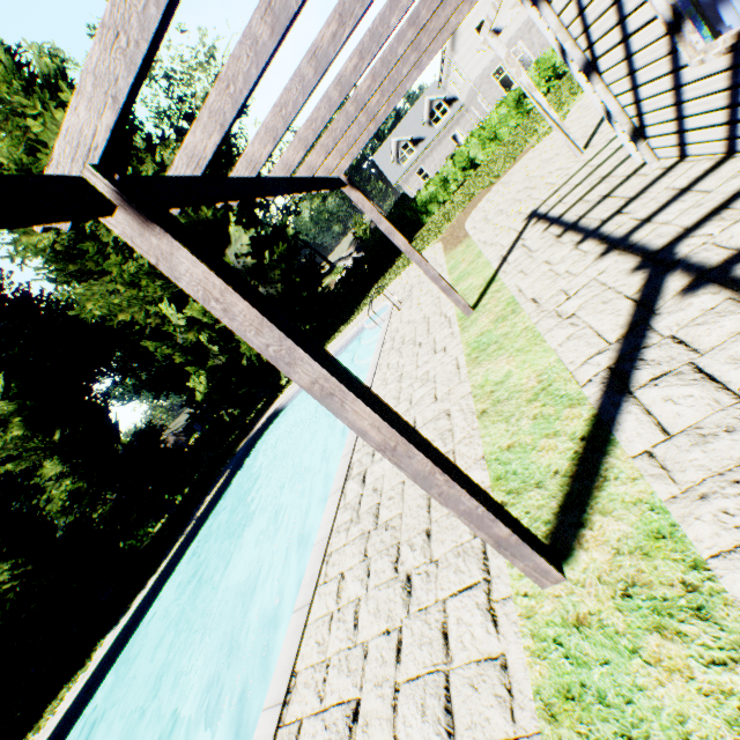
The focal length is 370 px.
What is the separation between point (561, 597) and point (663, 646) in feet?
1.66

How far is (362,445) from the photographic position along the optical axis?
5.98m

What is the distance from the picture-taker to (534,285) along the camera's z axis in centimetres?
516

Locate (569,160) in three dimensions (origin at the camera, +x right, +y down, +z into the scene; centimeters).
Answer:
(452, -476, 839)

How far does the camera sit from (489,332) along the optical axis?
5246mm

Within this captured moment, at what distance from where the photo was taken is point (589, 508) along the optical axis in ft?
7.52

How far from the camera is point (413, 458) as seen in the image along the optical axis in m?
1.86

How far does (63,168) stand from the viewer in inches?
58.8

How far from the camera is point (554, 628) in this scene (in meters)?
1.98

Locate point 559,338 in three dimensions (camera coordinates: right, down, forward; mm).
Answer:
(1946, -327, 3809)

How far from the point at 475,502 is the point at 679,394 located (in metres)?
1.56

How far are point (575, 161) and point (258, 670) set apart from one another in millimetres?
13496

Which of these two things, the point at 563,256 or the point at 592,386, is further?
the point at 563,256

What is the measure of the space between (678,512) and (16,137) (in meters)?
29.5

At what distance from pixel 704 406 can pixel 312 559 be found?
412 centimetres

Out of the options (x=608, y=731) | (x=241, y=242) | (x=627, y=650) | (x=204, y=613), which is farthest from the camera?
(x=241, y=242)

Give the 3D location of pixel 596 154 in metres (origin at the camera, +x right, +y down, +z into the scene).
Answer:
(4.38, -4.18, 7.17)

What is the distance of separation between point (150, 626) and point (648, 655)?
45.0ft

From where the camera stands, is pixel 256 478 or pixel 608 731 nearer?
pixel 608 731

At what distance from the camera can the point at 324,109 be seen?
3303 millimetres

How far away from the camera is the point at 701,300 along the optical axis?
8.97ft

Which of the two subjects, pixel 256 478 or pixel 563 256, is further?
pixel 256 478

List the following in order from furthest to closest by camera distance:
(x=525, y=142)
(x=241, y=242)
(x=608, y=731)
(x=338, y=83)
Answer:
(x=241, y=242)
(x=525, y=142)
(x=338, y=83)
(x=608, y=731)
